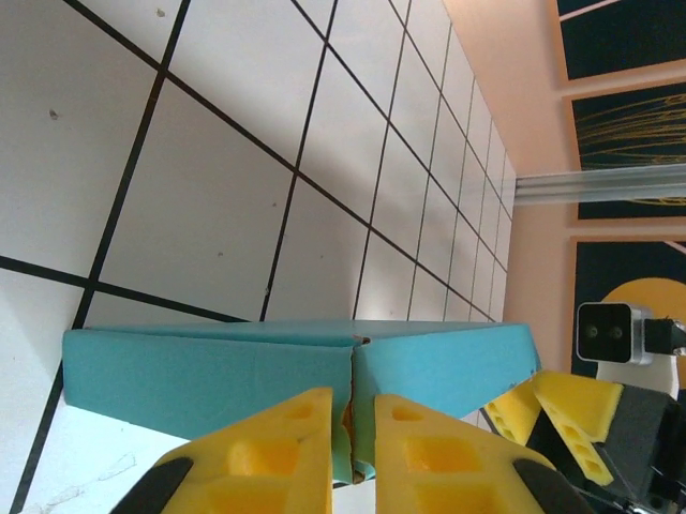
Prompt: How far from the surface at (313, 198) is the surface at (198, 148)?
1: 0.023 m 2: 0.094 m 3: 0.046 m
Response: 2: 0.094 m

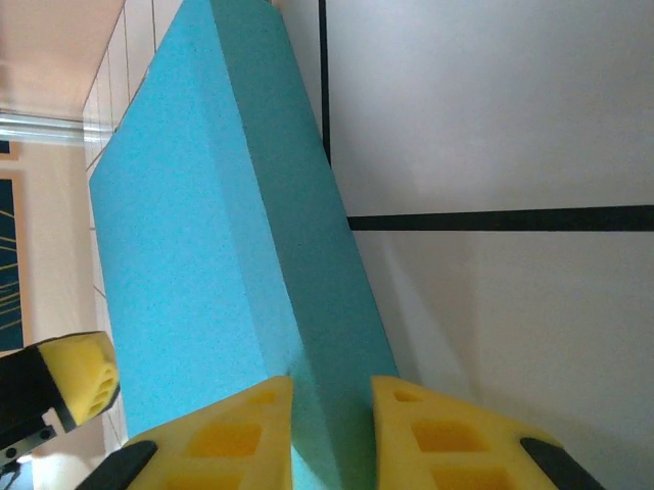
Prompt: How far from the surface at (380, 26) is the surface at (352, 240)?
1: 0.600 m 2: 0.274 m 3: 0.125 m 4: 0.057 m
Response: 4: 0.057 m

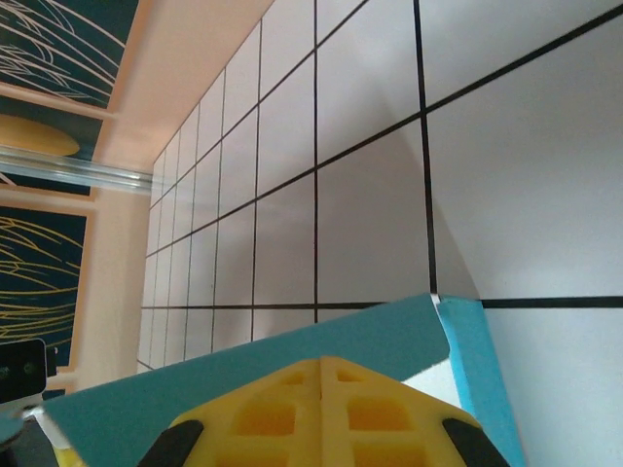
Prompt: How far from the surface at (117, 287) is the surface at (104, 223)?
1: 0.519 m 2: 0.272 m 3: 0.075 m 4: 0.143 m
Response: 4: 0.143 m

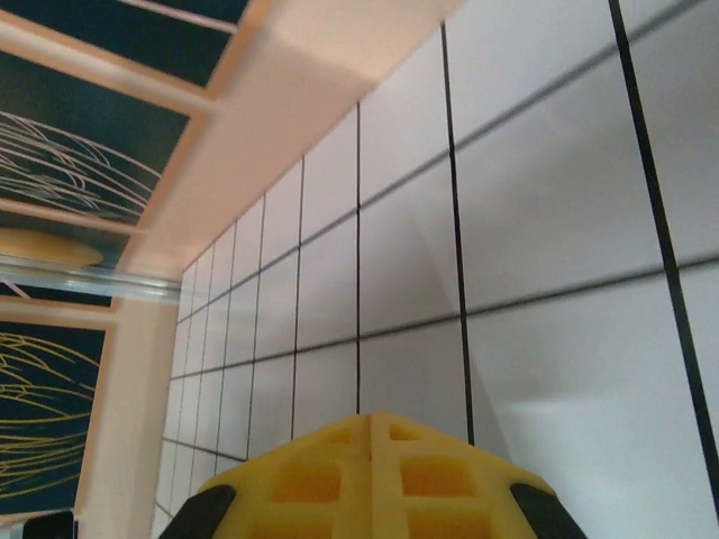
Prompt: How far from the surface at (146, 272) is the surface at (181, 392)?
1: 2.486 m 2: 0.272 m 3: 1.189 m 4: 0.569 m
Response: 2: 0.272 m

